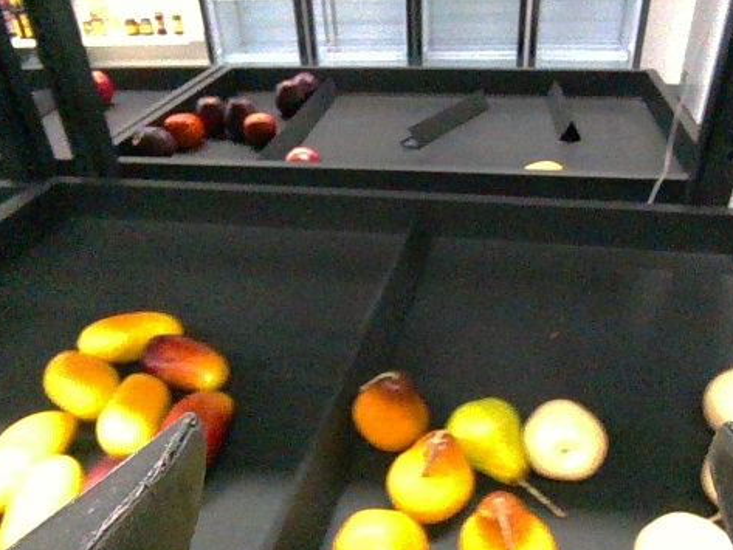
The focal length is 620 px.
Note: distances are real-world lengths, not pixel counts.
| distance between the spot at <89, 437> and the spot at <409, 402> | 35.7cm |
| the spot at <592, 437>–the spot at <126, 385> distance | 49.9cm |
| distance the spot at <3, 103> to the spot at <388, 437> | 95.1cm |
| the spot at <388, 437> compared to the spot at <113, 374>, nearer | the spot at <388, 437> |
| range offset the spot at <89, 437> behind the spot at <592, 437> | 11.1cm |
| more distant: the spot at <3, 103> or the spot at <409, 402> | the spot at <3, 103> |
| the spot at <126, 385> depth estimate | 69.5cm |
